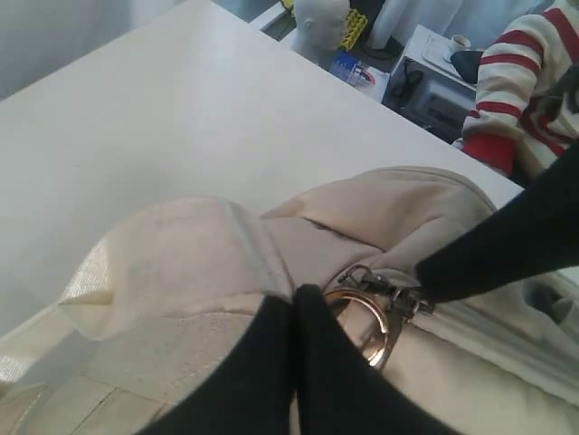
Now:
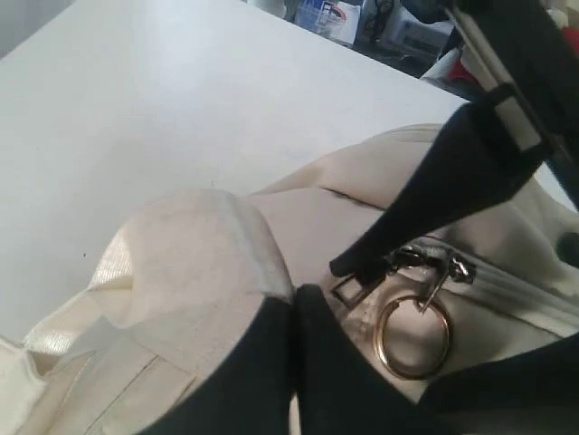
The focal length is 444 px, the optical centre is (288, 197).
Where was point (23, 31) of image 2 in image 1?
[74, 48]
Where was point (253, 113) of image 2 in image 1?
[292, 159]
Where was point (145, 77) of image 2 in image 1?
[189, 109]
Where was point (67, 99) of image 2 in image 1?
[109, 119]
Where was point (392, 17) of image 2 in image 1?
[419, 89]
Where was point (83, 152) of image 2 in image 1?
[118, 174]
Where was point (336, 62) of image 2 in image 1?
[378, 120]
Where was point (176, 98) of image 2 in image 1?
[218, 133]
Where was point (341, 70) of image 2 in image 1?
[382, 129]
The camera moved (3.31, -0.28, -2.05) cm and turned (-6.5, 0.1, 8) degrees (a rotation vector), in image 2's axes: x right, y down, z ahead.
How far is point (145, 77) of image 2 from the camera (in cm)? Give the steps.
Match in image 1: (189, 109)
Lens distortion: small
Without the rotation = (189, 109) rotated by (6.5, -0.1, -8) degrees = (170, 71)
Parallax in x = 170 - 145 = 25 px
Pixels from centre = 170 - 288 = -118 px
Depth = (focal length · move right - pixels from centre · move ahead) / parallax = (444 · 3.31 - (-118) · (-2.05)) / 25 = (1469.64 - 241.9) / 25 = 1227.74 / 25 = 49.1 cm
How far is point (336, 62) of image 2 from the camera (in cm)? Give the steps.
Match in image 1: (378, 120)
Lens distortion: small
Without the rotation = (378, 120) rotated by (6.5, -0.1, -8) degrees = (364, 55)
Parallax in x = 364 - 336 = 28 px
Pixels from centre = 364 - 288 = 76 px
Depth = (focal length · move right - pixels from centre · move ahead) / parallax = (444 · 3.31 - 76 · (-2.05)) / 28 = (1469.64 - (-155.8)) / 28 = 1625.44 / 28 = 58.1 cm
